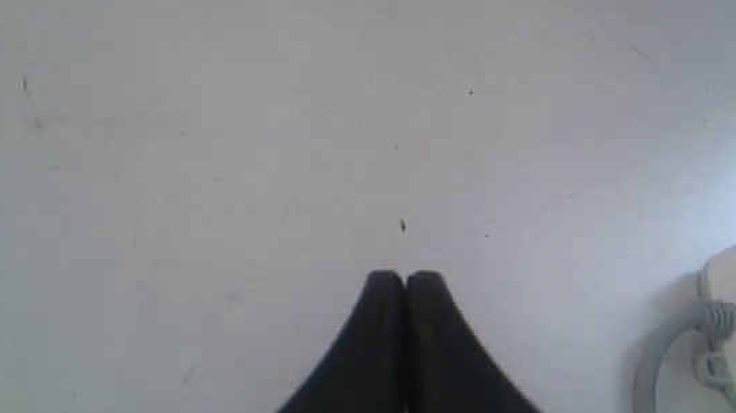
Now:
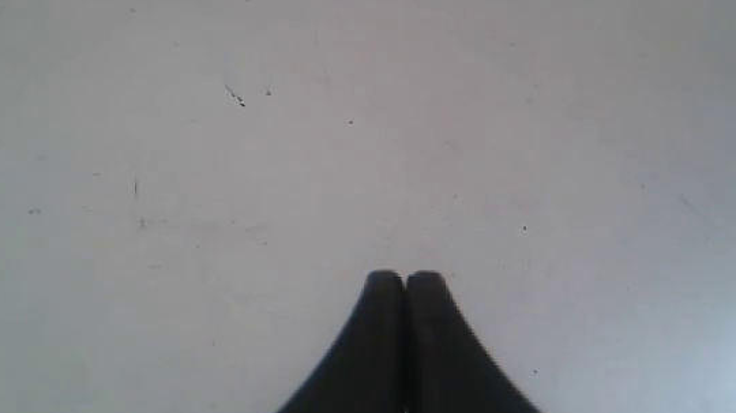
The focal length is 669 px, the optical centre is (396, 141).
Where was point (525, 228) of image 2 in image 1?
[470, 93]
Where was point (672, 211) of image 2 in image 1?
[624, 63]
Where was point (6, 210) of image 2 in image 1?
out of view
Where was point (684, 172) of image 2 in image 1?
[636, 22]
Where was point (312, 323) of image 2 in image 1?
[243, 211]
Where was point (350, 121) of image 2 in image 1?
out of view
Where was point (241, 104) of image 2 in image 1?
out of view
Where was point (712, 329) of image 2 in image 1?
[665, 176]
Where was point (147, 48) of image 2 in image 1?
out of view
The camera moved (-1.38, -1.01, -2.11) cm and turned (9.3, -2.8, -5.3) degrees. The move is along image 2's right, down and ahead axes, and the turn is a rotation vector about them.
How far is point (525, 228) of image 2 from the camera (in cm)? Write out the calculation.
In image 1: (470, 93)
Lens distortion: small
With the camera's turn undone = (470, 93) rotated by (-9.3, 2.8, 5.3) degrees = (503, 210)
Shift in x = 503 - 525 = -22 px
Pixels from centre = 503 - 396 = 107 px
Depth = (focal length × move right - pixels from centre × move ahead) / shift = (669 × (-1.38) - 107 × (-2.11)) / (-22) = (-923.22 - (-225.77)) / (-22) = -697.45 / (-22) = 31.7 cm
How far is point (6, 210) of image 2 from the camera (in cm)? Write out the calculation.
In image 1: out of view, so can't triangulate
Depth by eye ≈ 22.5 cm
